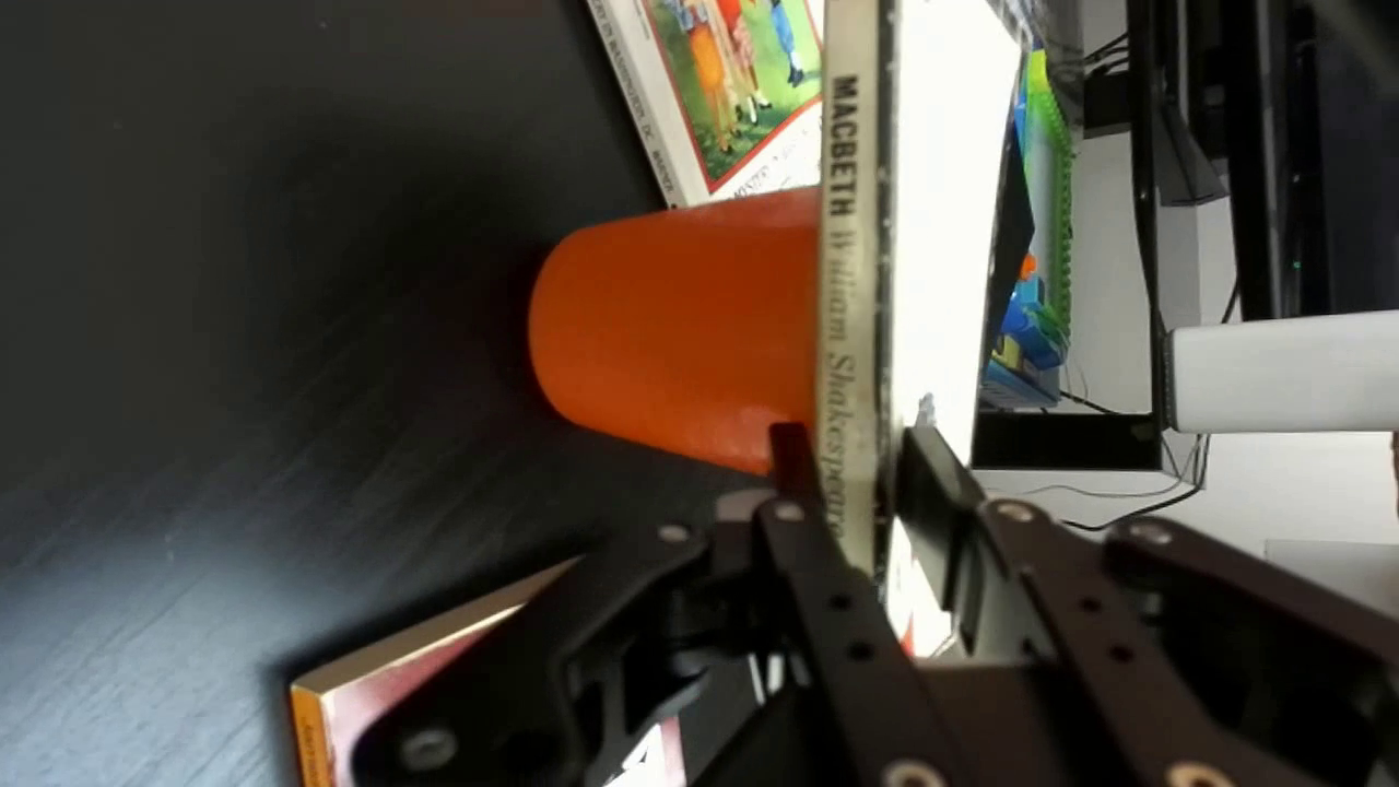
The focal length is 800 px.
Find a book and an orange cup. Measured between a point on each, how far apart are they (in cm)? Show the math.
Book: at (716, 58), depth ~ 28.6 cm
Orange cup: at (672, 307), depth ~ 18.2 cm
Difference across the image ~ 10.1 cm
Depth difference = 28.6 - 18.2 = 10.4 cm
Distance = sqrt(difference across the image**2 + depth difference**2) = sqrt(10.1**2 + 10.4**2) = 14.5 cm
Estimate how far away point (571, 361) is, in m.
0.209
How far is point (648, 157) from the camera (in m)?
0.268
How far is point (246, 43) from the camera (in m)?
0.163
